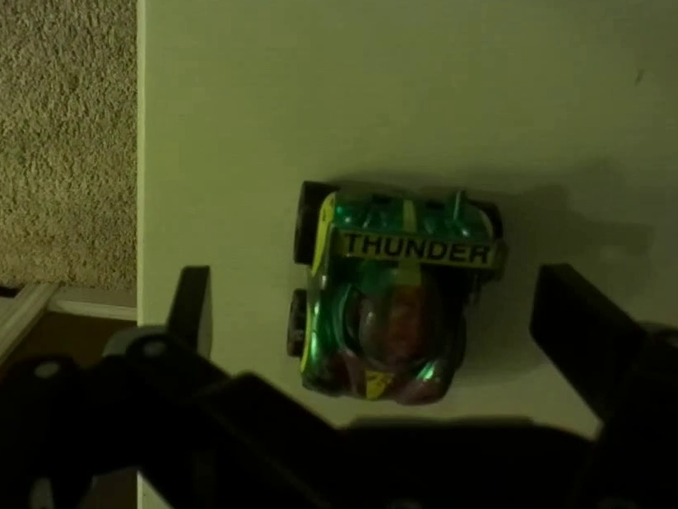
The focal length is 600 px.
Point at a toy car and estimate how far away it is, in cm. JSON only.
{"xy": [401, 254], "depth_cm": 17.0}
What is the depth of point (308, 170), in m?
0.210
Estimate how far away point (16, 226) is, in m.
1.035
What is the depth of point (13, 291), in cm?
107.7
